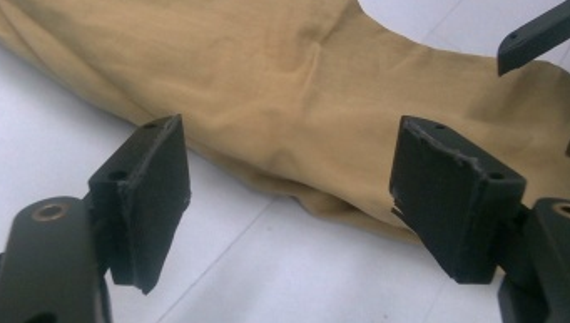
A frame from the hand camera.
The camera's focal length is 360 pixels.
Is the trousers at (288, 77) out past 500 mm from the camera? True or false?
false
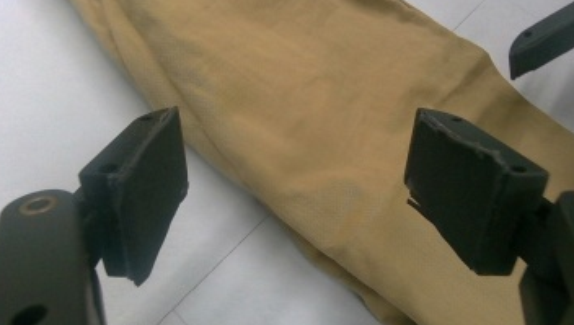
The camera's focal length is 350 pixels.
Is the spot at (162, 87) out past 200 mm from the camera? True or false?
false
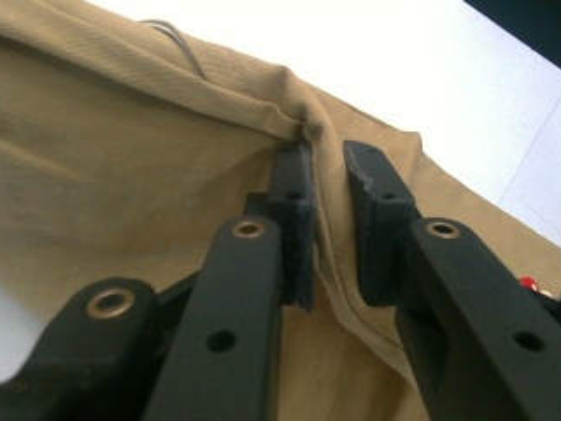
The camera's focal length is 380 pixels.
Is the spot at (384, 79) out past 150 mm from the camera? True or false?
true
